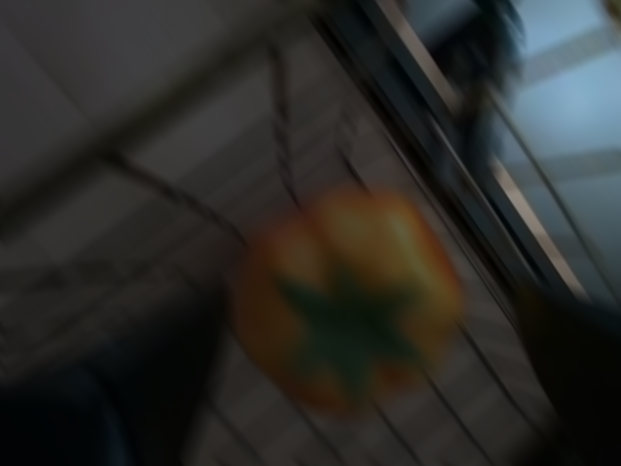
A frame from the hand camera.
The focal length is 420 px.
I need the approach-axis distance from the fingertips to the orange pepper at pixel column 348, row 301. 6 millimetres
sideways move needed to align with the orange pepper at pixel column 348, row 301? left: 5 millimetres
